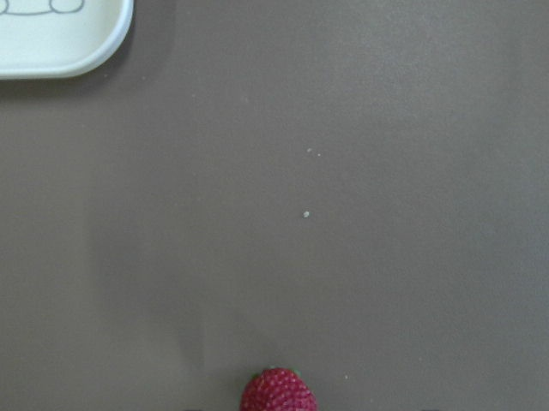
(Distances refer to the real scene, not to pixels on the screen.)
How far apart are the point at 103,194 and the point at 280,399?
0.123 metres

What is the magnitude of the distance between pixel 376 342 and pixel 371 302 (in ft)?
0.057

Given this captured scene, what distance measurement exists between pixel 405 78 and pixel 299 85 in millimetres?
48

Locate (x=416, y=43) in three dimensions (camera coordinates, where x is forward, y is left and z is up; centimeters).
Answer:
(18.0, -6.4, 7.3)

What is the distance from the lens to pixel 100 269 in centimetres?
18.9

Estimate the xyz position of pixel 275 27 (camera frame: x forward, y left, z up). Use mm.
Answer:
(187, 0, 83)

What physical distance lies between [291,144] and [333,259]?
5.6cm

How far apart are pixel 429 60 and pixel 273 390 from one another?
0.518 ft

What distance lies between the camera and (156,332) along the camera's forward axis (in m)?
0.184

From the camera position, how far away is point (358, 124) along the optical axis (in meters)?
0.180

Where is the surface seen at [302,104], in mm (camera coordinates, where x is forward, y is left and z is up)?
(183, -12, 46)

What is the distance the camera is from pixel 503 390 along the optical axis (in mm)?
167

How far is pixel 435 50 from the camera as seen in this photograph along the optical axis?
0.179 meters

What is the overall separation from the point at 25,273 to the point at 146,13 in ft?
0.462

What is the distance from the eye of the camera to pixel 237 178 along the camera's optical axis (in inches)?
7.27

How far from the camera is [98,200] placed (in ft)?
0.628

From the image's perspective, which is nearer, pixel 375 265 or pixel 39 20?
pixel 375 265

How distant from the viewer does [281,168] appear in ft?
0.599

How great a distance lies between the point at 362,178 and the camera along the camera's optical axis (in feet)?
0.586

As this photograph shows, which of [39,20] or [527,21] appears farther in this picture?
[39,20]
